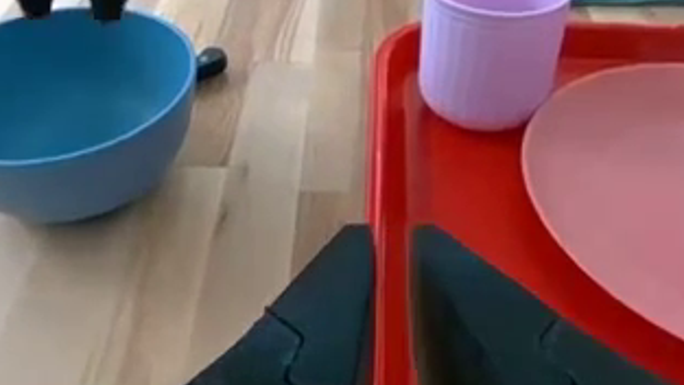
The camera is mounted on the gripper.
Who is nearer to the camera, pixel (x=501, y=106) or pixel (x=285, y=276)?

pixel (x=285, y=276)

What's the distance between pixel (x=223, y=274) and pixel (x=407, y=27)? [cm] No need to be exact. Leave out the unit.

24

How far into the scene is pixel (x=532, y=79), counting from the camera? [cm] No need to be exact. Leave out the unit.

42

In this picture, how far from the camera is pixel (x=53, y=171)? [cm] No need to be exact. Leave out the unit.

33

